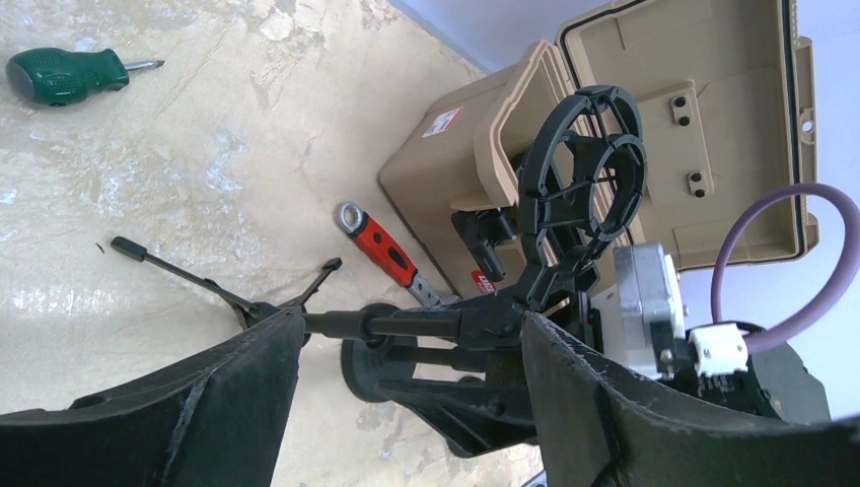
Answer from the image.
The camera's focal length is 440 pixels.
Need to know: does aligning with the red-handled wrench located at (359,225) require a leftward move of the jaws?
Yep.
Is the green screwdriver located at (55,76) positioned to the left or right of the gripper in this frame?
Left, judging by the image.
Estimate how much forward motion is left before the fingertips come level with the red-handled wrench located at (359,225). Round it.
25 cm along the approach axis.
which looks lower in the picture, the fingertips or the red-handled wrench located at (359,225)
In the picture, the fingertips appear lower than the red-handled wrench located at (359,225).
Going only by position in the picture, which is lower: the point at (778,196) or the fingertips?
In the picture, the fingertips appear lower than the point at (778,196).
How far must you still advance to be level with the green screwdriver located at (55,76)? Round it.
The green screwdriver located at (55,76) is 17 cm ahead.
